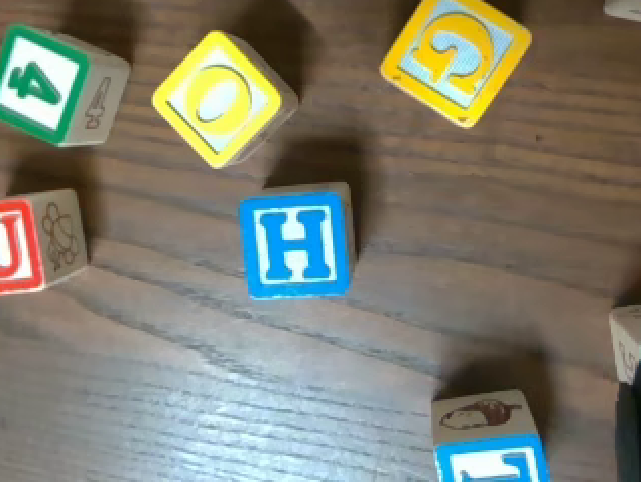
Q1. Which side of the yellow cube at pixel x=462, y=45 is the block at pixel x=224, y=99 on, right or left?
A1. left

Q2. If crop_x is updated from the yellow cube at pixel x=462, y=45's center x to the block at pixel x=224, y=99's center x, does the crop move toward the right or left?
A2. left

